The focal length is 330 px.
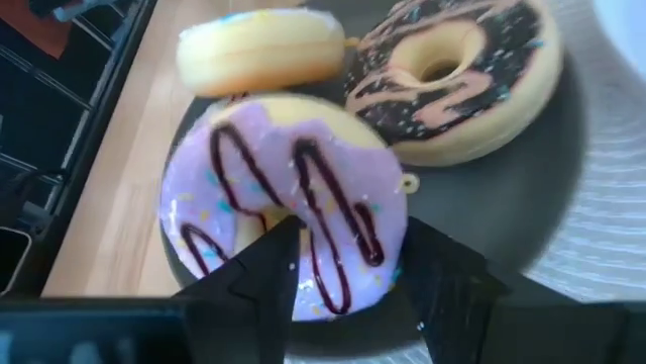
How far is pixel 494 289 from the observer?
0.062m

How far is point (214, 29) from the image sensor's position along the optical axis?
4.97 inches

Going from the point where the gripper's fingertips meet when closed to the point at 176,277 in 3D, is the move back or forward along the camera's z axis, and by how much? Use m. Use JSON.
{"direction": "forward", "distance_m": 0.063}

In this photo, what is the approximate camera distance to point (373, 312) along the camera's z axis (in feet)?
0.402

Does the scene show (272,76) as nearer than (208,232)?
No

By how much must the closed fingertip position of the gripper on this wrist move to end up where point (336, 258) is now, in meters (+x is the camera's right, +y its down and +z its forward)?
(-0.007, 0.004, -0.014)

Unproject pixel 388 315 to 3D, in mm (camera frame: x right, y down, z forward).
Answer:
(24, 50, 121)

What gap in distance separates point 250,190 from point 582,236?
0.112 meters

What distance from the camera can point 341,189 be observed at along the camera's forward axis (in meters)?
0.091

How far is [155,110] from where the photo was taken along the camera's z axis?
0.850ft

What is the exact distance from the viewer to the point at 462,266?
72mm

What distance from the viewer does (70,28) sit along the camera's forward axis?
6.631 ft

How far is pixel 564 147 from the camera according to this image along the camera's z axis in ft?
0.377

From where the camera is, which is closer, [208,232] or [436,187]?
[208,232]

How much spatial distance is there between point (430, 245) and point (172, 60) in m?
0.287

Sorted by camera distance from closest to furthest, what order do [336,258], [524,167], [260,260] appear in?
[260,260]
[336,258]
[524,167]

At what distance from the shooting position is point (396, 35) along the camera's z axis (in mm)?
141

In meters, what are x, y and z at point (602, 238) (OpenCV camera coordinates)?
(0.094, 0.019, 0.108)

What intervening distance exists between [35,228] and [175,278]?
137 millimetres

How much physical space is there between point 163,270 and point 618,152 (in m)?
0.214

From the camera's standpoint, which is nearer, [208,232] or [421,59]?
[208,232]

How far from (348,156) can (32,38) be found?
2.555 m

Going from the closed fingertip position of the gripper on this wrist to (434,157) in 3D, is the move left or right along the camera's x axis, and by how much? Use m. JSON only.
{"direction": "right", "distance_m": 0.030}

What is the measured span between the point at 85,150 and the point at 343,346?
268 millimetres

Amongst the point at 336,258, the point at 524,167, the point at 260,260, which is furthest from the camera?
the point at 524,167

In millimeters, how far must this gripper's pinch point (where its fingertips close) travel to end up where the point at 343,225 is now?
18

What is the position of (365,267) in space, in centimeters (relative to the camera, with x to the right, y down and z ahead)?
(1.3, 2.5, 9.5)
